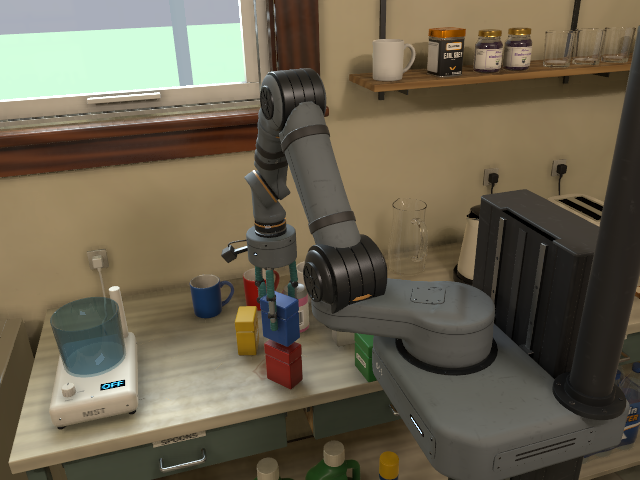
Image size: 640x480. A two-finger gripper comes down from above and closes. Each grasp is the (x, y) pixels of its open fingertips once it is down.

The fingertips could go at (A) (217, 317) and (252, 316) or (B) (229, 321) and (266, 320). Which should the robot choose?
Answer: B

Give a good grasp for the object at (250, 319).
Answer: [[233, 324], [261, 324]]

